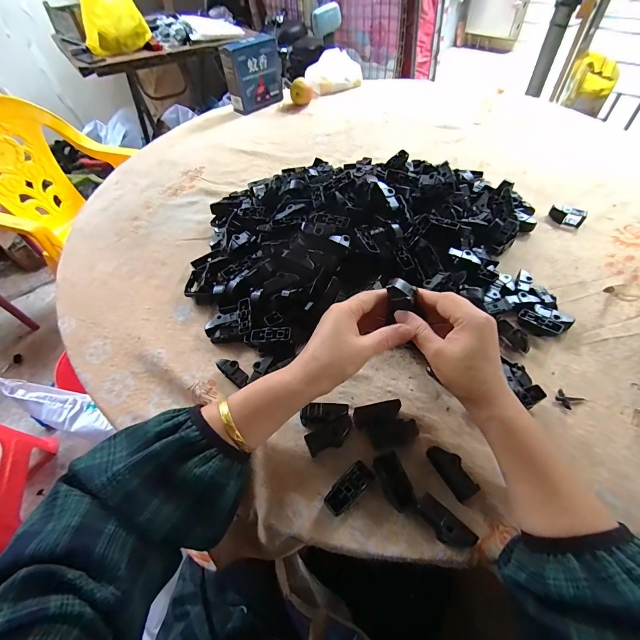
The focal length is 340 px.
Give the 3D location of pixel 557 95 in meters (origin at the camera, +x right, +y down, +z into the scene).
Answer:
(1.491, -1.407, 2.105)

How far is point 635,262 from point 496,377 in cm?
39.3

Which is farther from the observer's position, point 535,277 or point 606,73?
point 606,73

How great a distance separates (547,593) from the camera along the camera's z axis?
0.229 metres

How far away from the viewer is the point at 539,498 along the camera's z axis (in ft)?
0.853

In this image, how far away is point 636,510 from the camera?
29.8 centimetres

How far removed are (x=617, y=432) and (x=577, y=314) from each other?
0.155 m

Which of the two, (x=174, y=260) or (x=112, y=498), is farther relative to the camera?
(x=174, y=260)

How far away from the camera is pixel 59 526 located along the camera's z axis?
0.760ft

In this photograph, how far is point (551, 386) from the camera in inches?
14.53

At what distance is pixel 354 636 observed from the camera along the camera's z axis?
45.0 centimetres

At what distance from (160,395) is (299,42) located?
8.842 feet

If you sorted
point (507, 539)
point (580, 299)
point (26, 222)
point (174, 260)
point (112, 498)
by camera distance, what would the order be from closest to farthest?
point (112, 498) < point (507, 539) < point (580, 299) < point (174, 260) < point (26, 222)

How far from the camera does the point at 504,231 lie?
49.5 centimetres

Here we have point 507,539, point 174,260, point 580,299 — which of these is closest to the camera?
point 507,539

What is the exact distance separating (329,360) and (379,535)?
6.20 inches

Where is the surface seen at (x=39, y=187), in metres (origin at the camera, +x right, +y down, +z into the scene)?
(-1.152, -0.545, 1.379)

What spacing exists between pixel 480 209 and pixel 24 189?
167.0 cm

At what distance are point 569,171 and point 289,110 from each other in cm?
69.4

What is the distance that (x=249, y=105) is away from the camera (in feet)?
2.985

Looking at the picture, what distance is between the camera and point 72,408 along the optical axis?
68.1 cm

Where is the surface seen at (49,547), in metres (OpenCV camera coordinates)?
(-0.178, 0.150, 0.221)

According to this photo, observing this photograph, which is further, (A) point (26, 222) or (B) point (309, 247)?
(A) point (26, 222)
